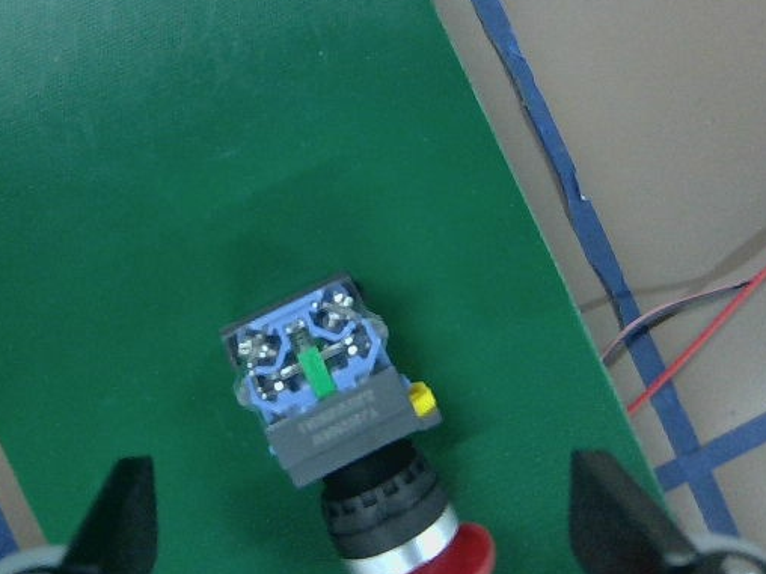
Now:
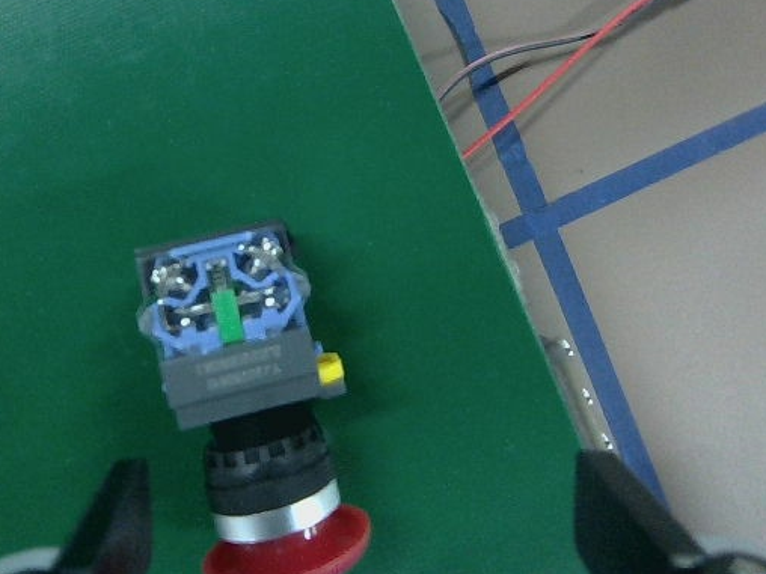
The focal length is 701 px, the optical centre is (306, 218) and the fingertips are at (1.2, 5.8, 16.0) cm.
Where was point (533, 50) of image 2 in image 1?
[682, 300]
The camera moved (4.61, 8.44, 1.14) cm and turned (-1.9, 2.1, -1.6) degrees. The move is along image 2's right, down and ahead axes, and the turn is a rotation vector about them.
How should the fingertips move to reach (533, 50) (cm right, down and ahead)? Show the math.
In image 1: (682, 300)
Lens distortion: small
Without the rotation = (682, 300) rotated by (1.9, -2.1, 1.6) degrees = (646, 285)
Parallax in y = 285 - 50 = 235 px
Pixels from centre = 285 - 218 = 67 px
Depth = (focal length · move down - pixels from centre · move ahead) / parallax = (701 · 8.44 - 67 · 1.14) / 235 = (5916.44 - 76.38) / 235 = 5840.06 / 235 = 24.9 cm
Right of the camera = (x - centre x) · depth / focal length = (533 - 306) · 24.9 / 701 = 8.1 cm
Down from the camera = (y - centre y) · depth / focal length = (50 - 218) · 24.9 / 701 = -6.0 cm
From the fingertips = (right, down, depth) - fingertips = (8.1, -6.0, 24.9) - (1.2, 5.8, 16.0) = (6.9, -11.8, 8.9) cm
Between the fingers? no
